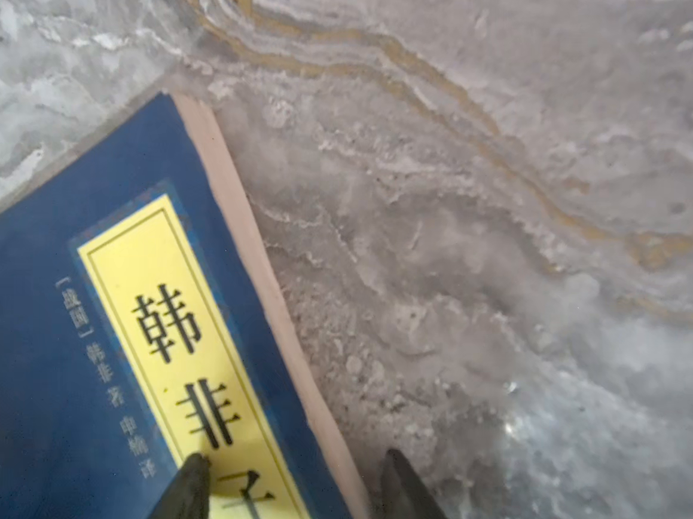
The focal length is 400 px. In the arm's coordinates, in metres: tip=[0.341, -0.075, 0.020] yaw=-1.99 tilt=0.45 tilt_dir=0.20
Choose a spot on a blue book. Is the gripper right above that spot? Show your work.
Blue book: pixel (24, 389)
Going straight down, the gripper lands at: (288, 473)
Offset right in the image ≈ -0.071 m
Offset up in the image ≈ 0.013 m
Image right, in the arm's axes = (cos(yaw), sin(yaw)) = (cos(-1.99), sin(-1.99)) = (-0.407, -0.913)
Image up, in the arm's axes = (-sin(yaw), cos(yaw)) = (0.913, -0.407)
Move = offset right × image right + offset up × image up = -0.071 × (-0.407, -0.913) + 0.013 × (0.913, -0.407) = (0.041, 0.060) m
Goal = tip + move = (0.341, -0.075) + (0.041, 0.060) = (0.382, -0.015) m
Distance to move = √(0.041² + 0.060²) = 0.073 m
Lined up (within 0.02 m)? 0.073 ≥ 0.02, so no
